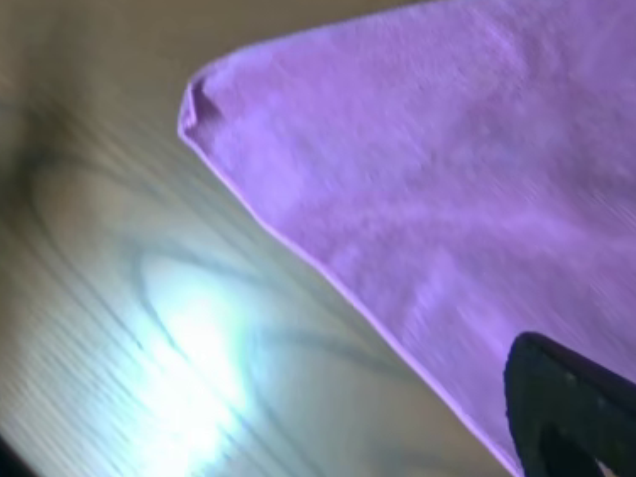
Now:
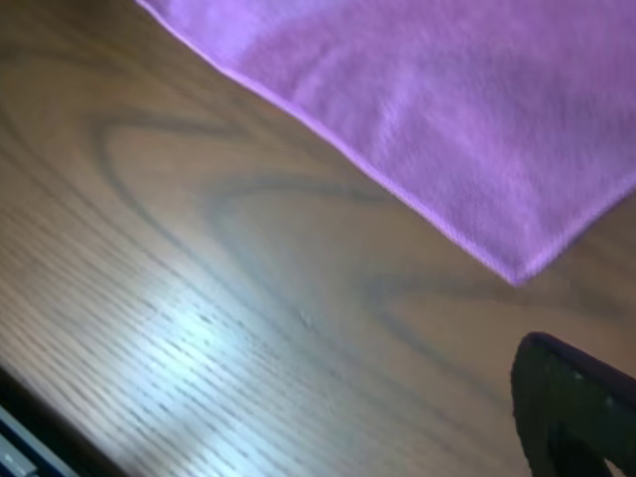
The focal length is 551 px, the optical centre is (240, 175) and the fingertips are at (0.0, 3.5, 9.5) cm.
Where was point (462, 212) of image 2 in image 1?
[484, 408]
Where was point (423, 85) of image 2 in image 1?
[459, 278]
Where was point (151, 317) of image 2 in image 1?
[177, 447]
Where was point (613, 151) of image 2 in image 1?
out of view
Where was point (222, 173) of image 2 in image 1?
[253, 320]
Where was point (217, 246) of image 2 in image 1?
[243, 391]
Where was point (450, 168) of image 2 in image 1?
[476, 362]
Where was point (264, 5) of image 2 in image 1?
[310, 170]
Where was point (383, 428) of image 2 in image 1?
out of view
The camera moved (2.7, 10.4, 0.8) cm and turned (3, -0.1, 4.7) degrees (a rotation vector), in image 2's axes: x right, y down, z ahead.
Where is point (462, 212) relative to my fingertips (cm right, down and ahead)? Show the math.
Same point in image 1: (484, 408)
Lens distortion: small
Corrected for the turn = (484, 408) rotated by (-3, 0.1, -4.7) degrees = (511, 421)
Disparity in y = 421 - 212 = 209 px
Pixels from centre = 421 - 175 = 246 px
Depth = (focal length · move down - pixels from centre · move ahead) / disparity = (551 · 10.4 - 246 · 0.8) / 209 = (5730.4 - 196.8) / 209 = 5533.6 / 209 = 26.5 cm
Right of the camera = (x - centre x) · depth / focal length = (462 - 240) · 26.5 / 551 = 10.7 cm
Down from the camera = (y - centre y) · depth / focal length = (212 - 175) · 26.5 / 551 = 1.8 cm
From the fingertips = (right, down, depth) - fingertips = (10.7, 1.8, 26.5) - (0.0, 3.5, 9.5) = (10.7, -1.7, 17.0) cm
If I closed now, would that point be between the fingertips? no
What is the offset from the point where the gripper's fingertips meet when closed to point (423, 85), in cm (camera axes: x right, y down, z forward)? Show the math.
Same point in image 1: (459, 278)
Lens distortion: small
Corrected for the turn = (459, 278) rotated by (-3, 0.1, -4.7) degrees = (471, 290)
Disparity in y = 290 - 85 = 205 px
Pixels from centre = 290 - 175 = 115 px
Depth = (focal length · move down - pixels from centre · move ahead) / disparity = (551 · 10.4 - 115 · 0.8) / 205 = (5730.4 - 92) / 205 = 5638.4 / 205 = 27.5 cm
Right of the camera = (x - centre x) · depth / focal length = (423 - 240) · 27.5 / 551 = 9.1 cm
Down from the camera = (y - centre y) · depth / focal length = (85 - 175) · 27.5 / 551 = -4.5 cm
From the fingertips = (right, down, depth) - fingertips = (9.1, -4.5, 27.5) - (0.0, 3.5, 9.5) = (9.1, -8.0, 18.0) cm
If I closed now, would that point be between the fingertips? no
